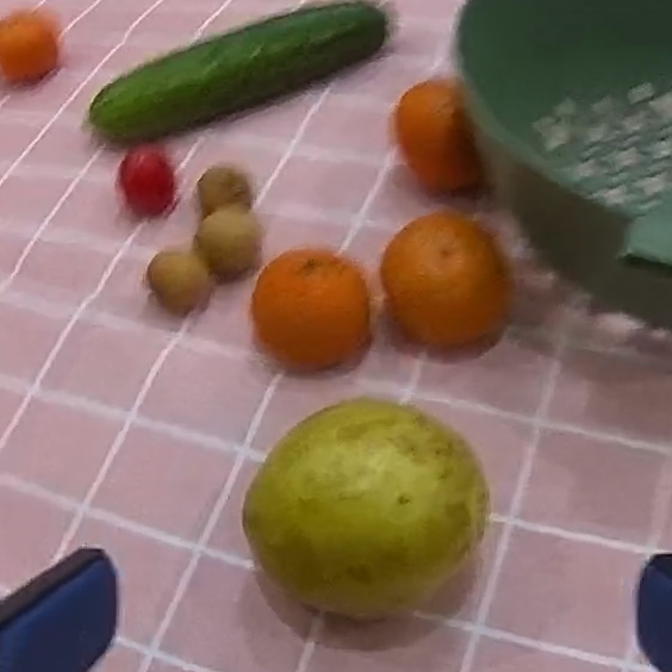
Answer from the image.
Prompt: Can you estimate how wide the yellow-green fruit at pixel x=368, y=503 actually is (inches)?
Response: That'd be about 2.4 inches.

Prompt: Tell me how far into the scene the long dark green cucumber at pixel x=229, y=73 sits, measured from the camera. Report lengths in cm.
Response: 41.3 centimeters, roughly.

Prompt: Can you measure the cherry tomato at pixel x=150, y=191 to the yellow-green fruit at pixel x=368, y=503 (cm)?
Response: Looks like 21.0 centimeters.

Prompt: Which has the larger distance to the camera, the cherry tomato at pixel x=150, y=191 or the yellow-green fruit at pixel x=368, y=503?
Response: The cherry tomato lies farther out.

